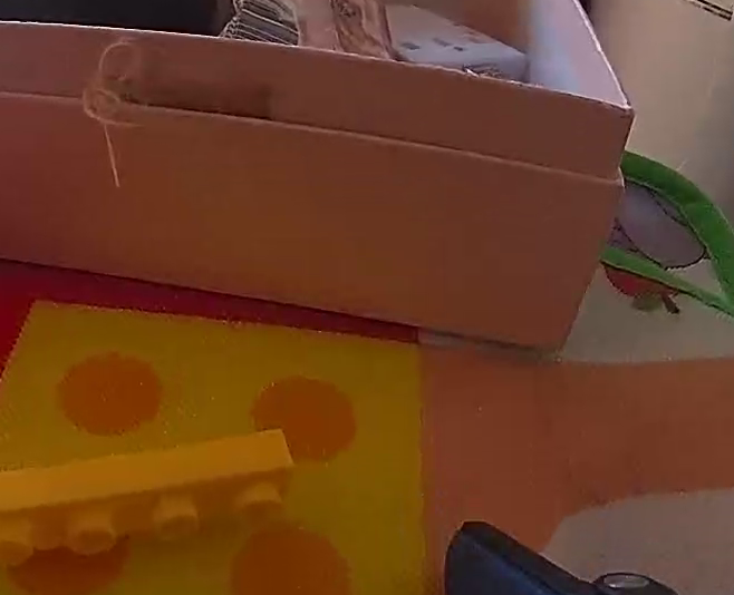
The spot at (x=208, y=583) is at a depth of 15 centimeters.
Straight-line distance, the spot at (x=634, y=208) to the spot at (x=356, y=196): 13 centimeters.
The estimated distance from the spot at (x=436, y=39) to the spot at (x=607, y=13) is 71 centimeters.
